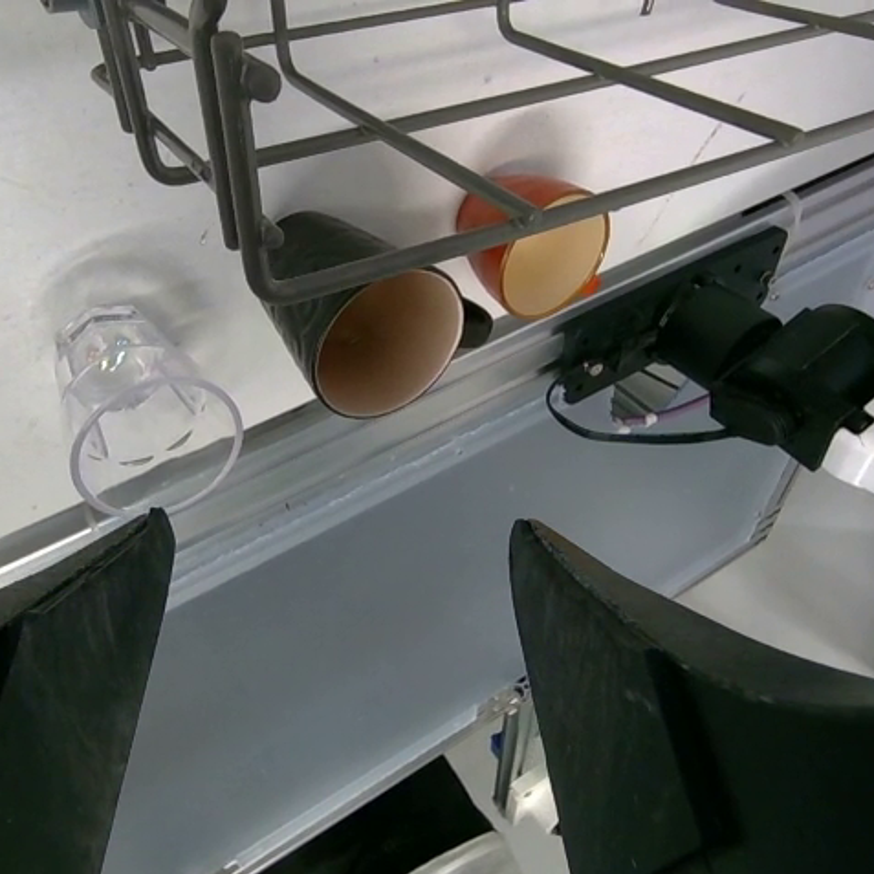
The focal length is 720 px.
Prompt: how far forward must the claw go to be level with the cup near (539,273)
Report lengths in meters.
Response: 0.196

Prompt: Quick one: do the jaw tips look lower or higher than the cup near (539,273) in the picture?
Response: lower

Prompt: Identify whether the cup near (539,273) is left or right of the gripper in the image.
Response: right

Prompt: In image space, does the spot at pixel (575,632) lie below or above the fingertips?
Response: below

